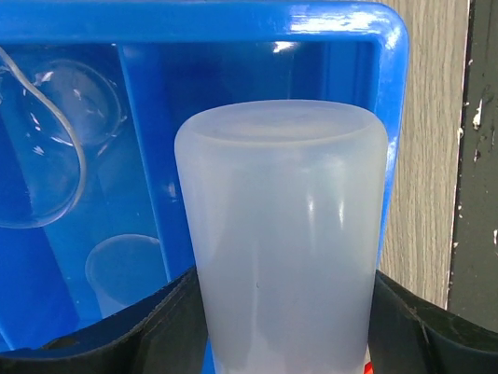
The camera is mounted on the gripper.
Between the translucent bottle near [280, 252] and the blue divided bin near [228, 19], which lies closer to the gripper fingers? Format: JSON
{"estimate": "translucent bottle"}
